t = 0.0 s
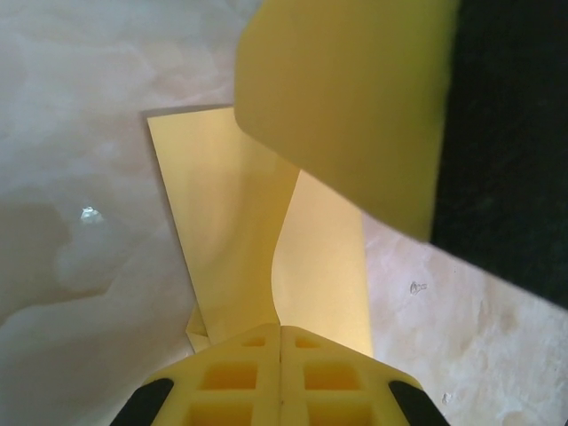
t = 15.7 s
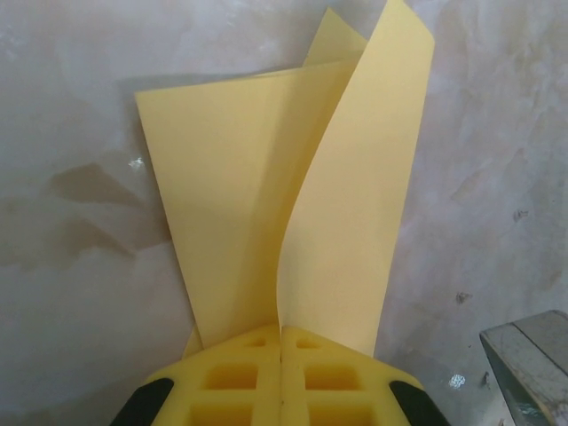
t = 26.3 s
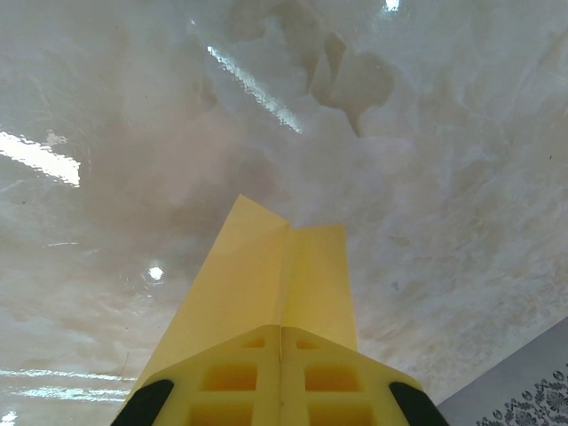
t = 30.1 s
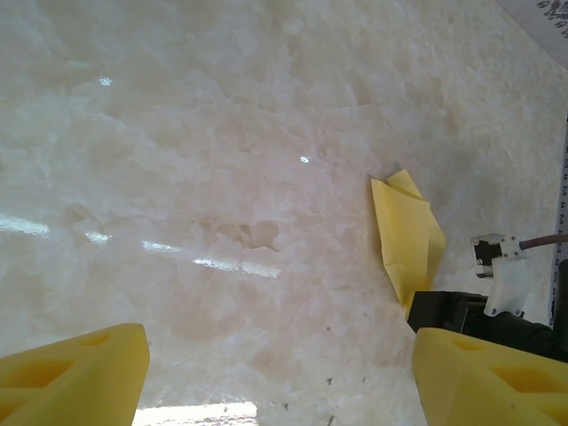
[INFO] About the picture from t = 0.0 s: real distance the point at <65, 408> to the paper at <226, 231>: 59 mm.
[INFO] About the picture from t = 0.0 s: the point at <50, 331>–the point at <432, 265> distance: 162 mm.
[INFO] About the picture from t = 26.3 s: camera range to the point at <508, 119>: 178 mm.
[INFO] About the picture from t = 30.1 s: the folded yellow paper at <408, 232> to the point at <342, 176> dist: 107 mm.
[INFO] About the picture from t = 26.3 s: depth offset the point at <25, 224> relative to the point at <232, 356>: 47 mm.
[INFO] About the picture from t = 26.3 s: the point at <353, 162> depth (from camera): 158 mm.
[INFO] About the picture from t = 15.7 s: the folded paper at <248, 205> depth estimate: 85 mm.
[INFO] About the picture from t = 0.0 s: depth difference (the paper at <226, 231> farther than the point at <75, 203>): 24 mm.
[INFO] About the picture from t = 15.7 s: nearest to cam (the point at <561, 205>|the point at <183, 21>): The point at <183, 21>.
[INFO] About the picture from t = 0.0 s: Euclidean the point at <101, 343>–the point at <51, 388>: 13 mm.
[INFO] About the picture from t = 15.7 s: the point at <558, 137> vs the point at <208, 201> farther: The point at <558, 137>.
